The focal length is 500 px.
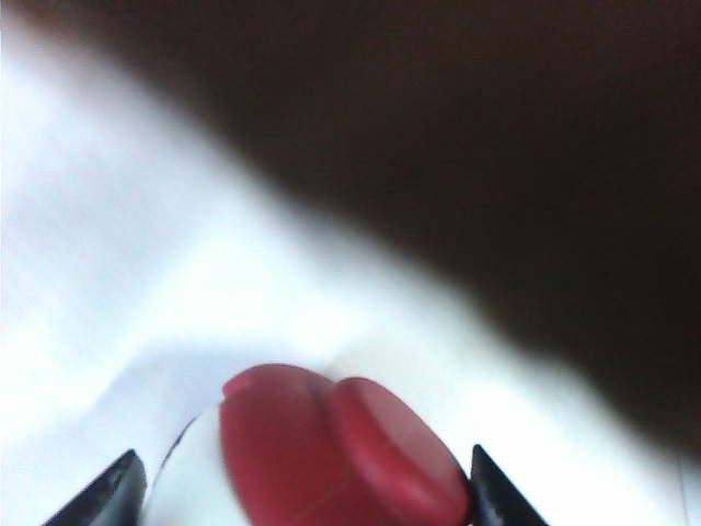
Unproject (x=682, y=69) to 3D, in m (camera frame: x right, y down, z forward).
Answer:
(0.105, -0.062, 0.160)

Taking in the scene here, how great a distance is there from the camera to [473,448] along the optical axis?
13.2 cm

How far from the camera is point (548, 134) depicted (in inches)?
6.01

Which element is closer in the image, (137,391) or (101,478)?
(101,478)

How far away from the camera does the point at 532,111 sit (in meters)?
0.153

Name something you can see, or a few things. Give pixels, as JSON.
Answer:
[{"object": "red cap", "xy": [330, 449]}]

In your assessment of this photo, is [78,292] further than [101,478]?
Yes

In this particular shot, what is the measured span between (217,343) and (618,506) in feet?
0.402

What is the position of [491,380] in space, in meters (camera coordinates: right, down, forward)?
(0.038, 0.034, 0.142)

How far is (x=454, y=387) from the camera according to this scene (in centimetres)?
14.1

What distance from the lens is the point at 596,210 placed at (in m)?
0.151

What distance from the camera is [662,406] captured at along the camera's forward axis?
5.79 inches

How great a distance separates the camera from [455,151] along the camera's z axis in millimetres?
149

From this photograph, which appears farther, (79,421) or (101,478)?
(79,421)

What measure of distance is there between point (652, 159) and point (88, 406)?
0.582ft

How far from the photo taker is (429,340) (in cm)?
14.2

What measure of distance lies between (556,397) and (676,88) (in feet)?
0.345

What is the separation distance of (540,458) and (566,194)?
0.254 feet
